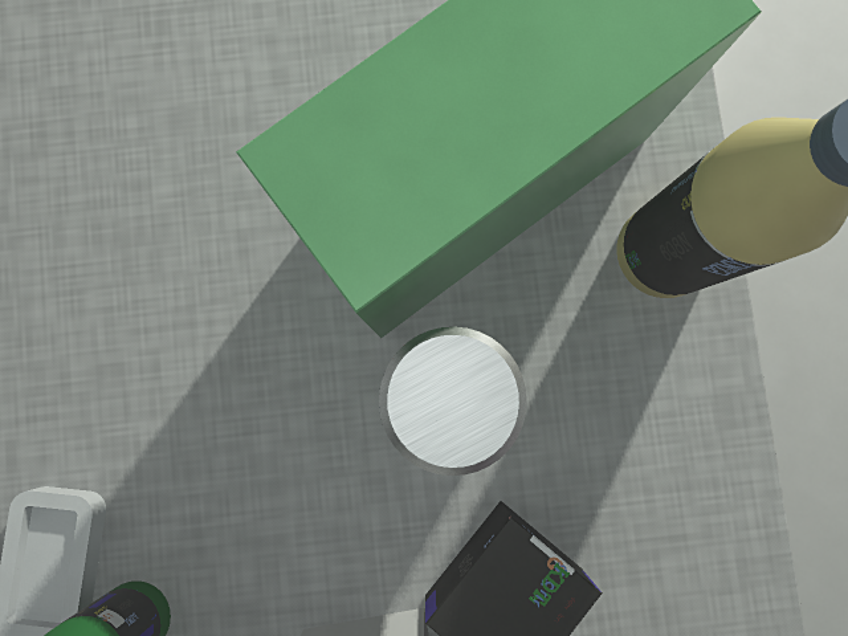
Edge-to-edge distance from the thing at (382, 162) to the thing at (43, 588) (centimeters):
19.7
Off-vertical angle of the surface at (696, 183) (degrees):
0
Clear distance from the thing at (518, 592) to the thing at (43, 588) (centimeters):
20.1
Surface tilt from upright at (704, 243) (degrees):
0
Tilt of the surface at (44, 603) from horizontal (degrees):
0
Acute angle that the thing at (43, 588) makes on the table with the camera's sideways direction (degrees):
84
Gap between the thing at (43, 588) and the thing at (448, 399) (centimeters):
18.8
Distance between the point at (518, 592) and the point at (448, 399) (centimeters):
13.4
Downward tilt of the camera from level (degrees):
84
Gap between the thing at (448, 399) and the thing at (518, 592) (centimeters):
4.0
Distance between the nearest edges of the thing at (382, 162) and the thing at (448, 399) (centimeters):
2.0
